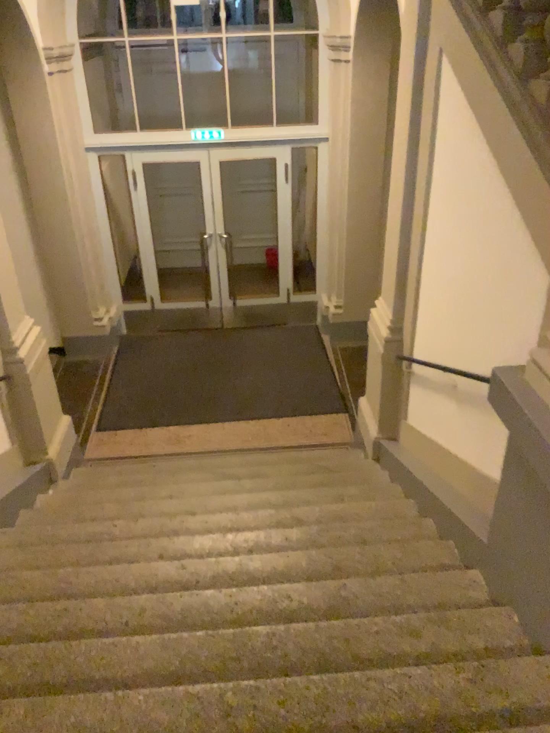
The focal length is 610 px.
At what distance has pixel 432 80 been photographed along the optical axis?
3531mm

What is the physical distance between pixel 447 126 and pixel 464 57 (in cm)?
36

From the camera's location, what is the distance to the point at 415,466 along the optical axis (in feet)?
13.9

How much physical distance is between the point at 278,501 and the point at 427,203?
2.16 meters

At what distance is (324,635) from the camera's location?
242cm

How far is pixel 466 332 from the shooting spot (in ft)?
10.9

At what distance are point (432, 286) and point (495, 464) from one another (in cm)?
122

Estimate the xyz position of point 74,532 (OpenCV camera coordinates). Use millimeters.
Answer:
(-1190, 1040, 3656)

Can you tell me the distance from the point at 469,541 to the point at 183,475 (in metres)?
2.50

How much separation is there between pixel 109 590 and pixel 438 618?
151cm

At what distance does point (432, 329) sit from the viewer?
3832 mm

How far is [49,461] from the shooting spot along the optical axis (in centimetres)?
477

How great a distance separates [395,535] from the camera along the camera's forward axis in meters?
3.37

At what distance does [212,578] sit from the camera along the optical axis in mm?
2980

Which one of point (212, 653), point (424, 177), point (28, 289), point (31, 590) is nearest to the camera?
point (212, 653)

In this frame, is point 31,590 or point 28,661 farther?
point 31,590

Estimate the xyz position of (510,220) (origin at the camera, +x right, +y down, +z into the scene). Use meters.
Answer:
(1.03, -0.60, 2.68)

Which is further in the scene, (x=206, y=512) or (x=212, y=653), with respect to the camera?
(x=206, y=512)

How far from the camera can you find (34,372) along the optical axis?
15.1 ft

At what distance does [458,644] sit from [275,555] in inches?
45.1

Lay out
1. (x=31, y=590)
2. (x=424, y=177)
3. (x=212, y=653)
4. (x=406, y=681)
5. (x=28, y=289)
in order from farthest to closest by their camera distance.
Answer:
1. (x=28, y=289)
2. (x=424, y=177)
3. (x=31, y=590)
4. (x=212, y=653)
5. (x=406, y=681)

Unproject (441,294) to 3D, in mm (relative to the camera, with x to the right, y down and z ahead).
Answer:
(996, -379, 3643)
